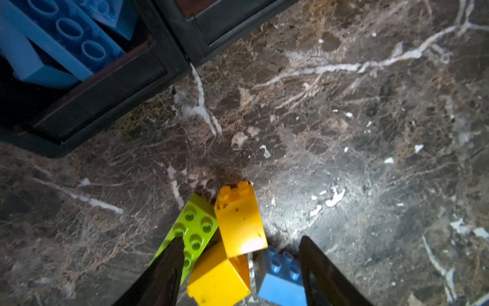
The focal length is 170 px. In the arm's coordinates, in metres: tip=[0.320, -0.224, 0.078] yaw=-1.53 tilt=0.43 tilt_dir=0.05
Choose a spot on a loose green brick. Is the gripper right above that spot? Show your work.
Loose green brick: at (194, 227)
Going straight down, the gripper lands at: (238, 219)
Gap right in the image ~ -0.036 m
Gap up in the image ~ -0.013 m
Image right, in the arm's axes = (cos(yaw), sin(yaw)) = (cos(-1.53), sin(-1.53)) = (0.041, -0.999)
Image up, in the arm's axes = (-sin(yaw), cos(yaw)) = (0.999, 0.041)
Move = gap right * image right + gap up * image up = -0.036 * (0.041, -0.999) + (-0.013) * (0.999, 0.041) = (-0.014, 0.035) m
New position = tip + move = (0.320, -0.224) + (-0.014, 0.035) = (0.306, -0.189) m
Distance to move = sqrt((-0.014)**2 + 0.035**2) = 0.038 m
Lined up (within 0.02 m)? 0.038 >= 0.02, so no
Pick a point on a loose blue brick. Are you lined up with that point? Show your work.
Loose blue brick: at (280, 275)
Going straight down, the gripper lands at: (238, 219)
Gap right in the image ~ 0.033 m
Gap up in the image ~ -0.044 m
Image right, in the arm's axes = (cos(yaw), sin(yaw)) = (cos(-1.53), sin(-1.53)) = (0.041, -0.999)
Image up, in the arm's axes = (-sin(yaw), cos(yaw)) = (0.999, 0.041)
Move = gap right * image right + gap up * image up = 0.033 * (0.041, -0.999) + (-0.044) * (0.999, 0.041) = (-0.043, -0.035) m
New position = tip + move = (0.320, -0.224) + (-0.043, -0.035) = (0.277, -0.259) m
Distance to move = sqrt((-0.043)**2 + (-0.035)**2) = 0.055 m
Lined up (within 0.02 m)? 0.055 >= 0.02, so no
